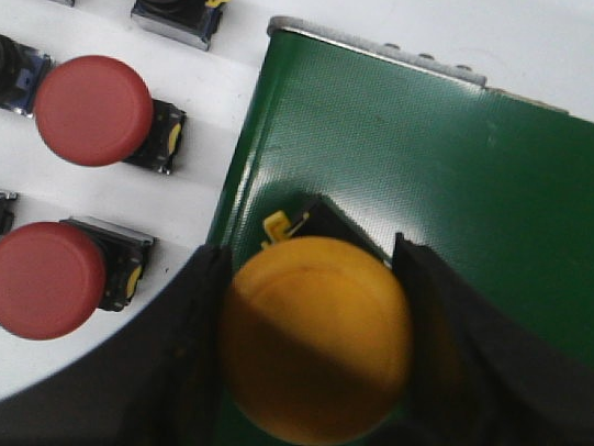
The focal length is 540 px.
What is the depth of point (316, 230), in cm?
16.8
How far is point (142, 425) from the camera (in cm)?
6.2
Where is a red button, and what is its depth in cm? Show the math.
Position in the image: (44, 270)
Edges: (43, 222), (43, 338)
Size in the image = 338 − 222 = 116 px
Physical size ≈ 3.8 cm
Distance = focal length × physical size / size in the image = 540 × 3.8 / 116 = 17.7 cm
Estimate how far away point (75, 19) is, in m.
0.26
